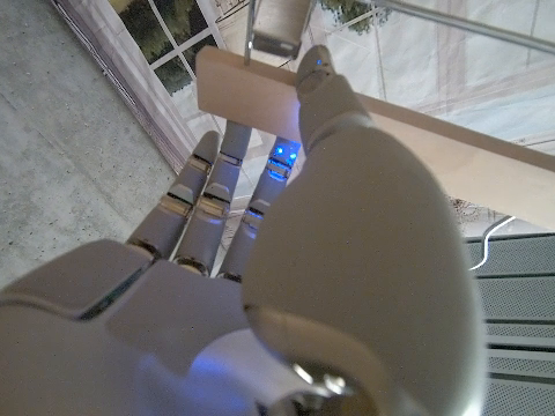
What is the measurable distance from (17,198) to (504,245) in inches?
70.42

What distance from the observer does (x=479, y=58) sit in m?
0.443

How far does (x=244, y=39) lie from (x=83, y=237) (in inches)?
19.68

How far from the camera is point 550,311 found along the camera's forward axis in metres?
1.121

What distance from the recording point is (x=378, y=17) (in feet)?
1.413

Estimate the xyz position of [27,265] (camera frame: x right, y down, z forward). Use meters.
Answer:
(-0.456, 0.096, 0.424)

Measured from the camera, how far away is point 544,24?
0.406 m

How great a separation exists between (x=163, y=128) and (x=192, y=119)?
93mm

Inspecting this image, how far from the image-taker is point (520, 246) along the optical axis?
1290mm

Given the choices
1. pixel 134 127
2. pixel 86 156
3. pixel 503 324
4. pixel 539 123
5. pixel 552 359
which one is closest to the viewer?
pixel 539 123

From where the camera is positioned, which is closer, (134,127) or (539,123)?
(539,123)

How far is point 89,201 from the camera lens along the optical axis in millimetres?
545

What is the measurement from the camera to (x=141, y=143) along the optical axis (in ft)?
2.306

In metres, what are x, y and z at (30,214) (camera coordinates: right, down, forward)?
(-0.463, 0.011, 0.440)

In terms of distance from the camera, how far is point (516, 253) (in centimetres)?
128.3

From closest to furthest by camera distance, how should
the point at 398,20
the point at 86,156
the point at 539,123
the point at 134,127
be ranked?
the point at 398,20, the point at 539,123, the point at 86,156, the point at 134,127

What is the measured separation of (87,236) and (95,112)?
278 mm

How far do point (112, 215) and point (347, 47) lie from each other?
601mm

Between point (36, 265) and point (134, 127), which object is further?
point (134, 127)

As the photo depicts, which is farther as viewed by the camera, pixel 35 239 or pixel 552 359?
pixel 552 359

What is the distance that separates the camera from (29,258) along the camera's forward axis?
0.428 m

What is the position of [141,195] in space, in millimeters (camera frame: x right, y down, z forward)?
(-377, -31, 678)

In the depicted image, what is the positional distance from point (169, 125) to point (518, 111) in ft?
2.313
